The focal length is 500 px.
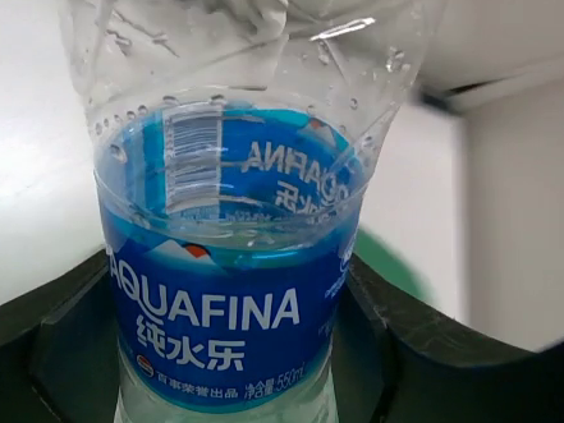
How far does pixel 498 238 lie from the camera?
0.836 m

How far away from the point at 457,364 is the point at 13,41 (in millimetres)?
527

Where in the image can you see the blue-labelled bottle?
(233,202)

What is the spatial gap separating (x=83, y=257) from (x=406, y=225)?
48.5 centimetres

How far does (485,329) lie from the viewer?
83.8 cm

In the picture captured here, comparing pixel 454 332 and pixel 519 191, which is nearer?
pixel 454 332

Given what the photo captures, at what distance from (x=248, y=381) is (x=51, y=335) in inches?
1.77

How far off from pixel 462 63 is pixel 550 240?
0.294 metres

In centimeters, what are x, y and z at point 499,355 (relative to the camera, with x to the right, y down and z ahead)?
(2.9, 1.9, 7.0)

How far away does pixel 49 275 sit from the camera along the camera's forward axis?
463 millimetres

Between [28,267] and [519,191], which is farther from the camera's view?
[519,191]

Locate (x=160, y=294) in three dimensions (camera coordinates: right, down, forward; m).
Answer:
(-0.024, 0.016, 0.097)

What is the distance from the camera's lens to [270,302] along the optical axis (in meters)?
0.098

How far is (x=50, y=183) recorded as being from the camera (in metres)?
0.472

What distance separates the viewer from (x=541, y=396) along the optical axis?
4.5cm

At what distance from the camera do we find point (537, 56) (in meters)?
0.726

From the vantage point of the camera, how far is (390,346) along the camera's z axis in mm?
79

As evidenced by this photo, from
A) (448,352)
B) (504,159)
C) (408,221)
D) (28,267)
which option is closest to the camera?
(448,352)
